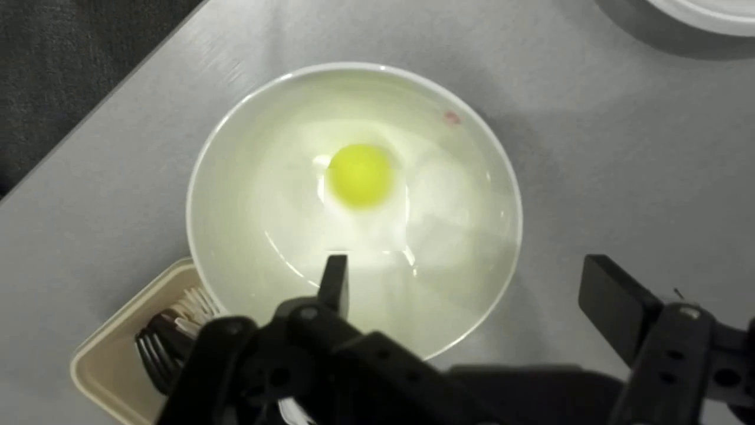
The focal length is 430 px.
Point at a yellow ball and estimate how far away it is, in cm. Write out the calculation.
Pixel: (360, 176)
Edge pixels: (325, 177), (393, 177)
Size in pixels = 393 - 325 = 68 px
Real size ≈ 4.1 cm
Depth = focal length × real size / size in pixels = 430 × 4.1 / 68 = 25.9 cm
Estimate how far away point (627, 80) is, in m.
0.269
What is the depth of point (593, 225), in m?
0.302
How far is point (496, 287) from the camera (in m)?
0.237
